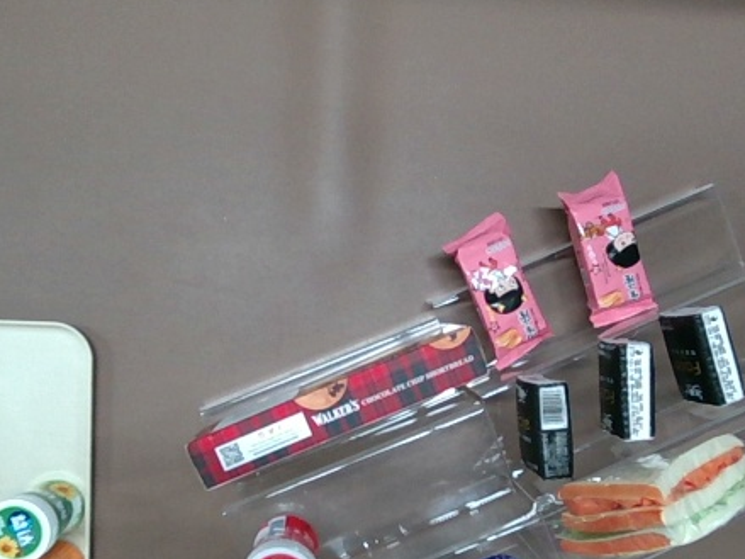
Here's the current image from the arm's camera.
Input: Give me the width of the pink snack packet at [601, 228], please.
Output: I'd estimate 5.3 cm.
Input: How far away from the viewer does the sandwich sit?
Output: Maybe 39.0 cm.
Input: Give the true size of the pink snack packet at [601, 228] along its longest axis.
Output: Roughly 11.7 cm at its longest.
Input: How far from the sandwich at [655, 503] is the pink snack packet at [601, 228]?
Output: It's about 26.2 cm.
